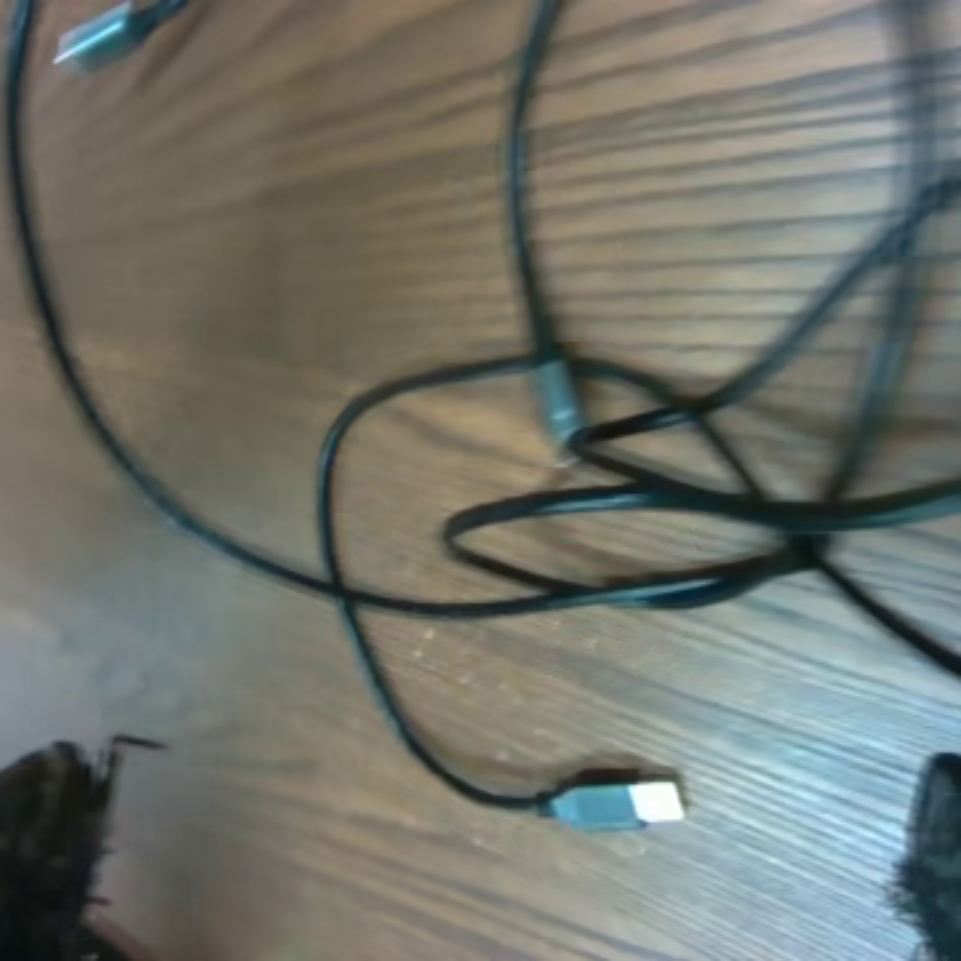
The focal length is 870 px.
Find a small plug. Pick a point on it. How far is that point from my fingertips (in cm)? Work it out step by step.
Where the fingertips would meet: pixel (519, 794), depth ~ 9.5 cm
Small plug: pixel (615, 799), depth ~ 26.9 cm
Ahead = object depth - fingertip depth = 26.9 - 9.5 = 17.4 cm
Right of the fingertips ~ 3.0 cm
Down from the fingertips ~ 6.6 cm
Straight-line distance = sqrt(ahead**2 + right**2 + down**2) = sqrt(17.4**2 + 3.0**2 + 6.6**2) = 18.8 cm
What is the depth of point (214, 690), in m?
0.39
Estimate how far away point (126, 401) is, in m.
0.37
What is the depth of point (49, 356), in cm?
39.9
